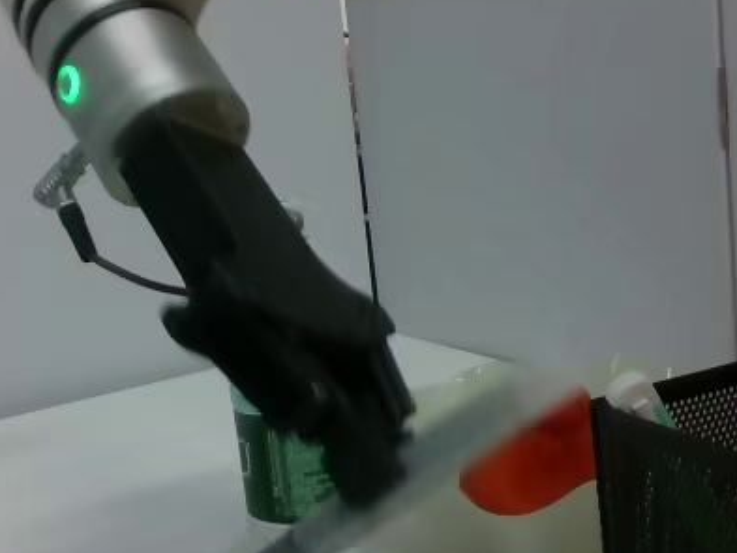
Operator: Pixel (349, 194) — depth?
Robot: Pixel (349, 194) sits 1029 millimeters from the camera.
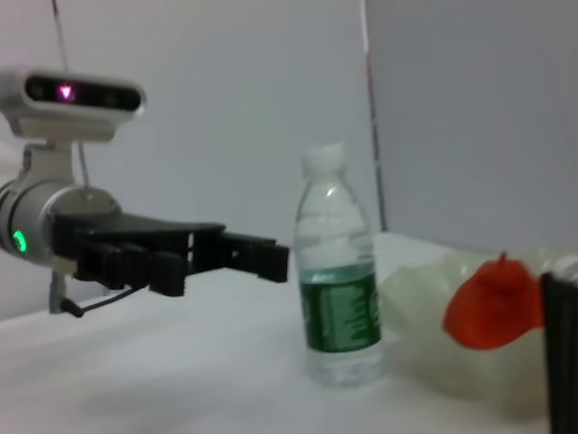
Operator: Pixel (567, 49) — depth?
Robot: Pixel (567, 49) sits 649 millimeters from the camera.
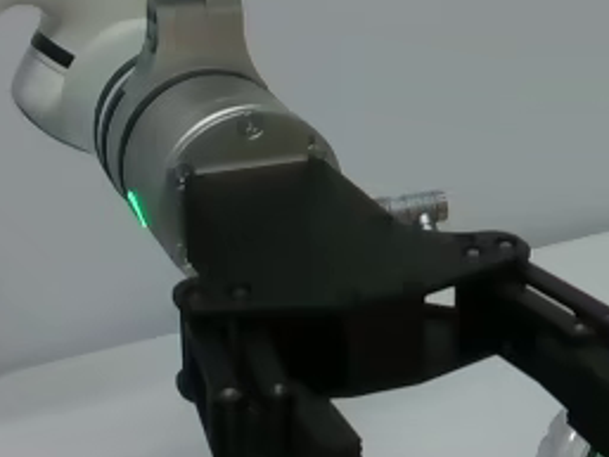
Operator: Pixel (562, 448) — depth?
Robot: Pixel (562, 448) sits 490 millimeters from the camera.
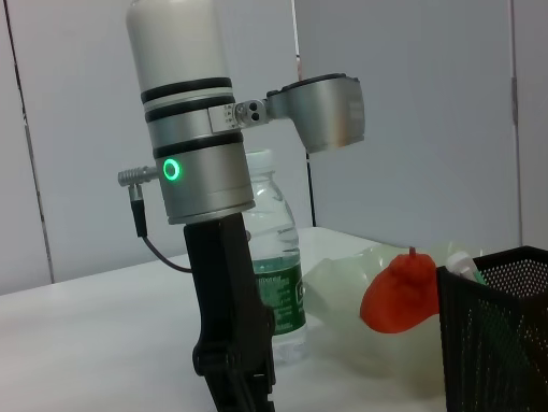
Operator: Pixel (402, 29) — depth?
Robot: Pixel (402, 29) sits 790 millimeters from the camera.
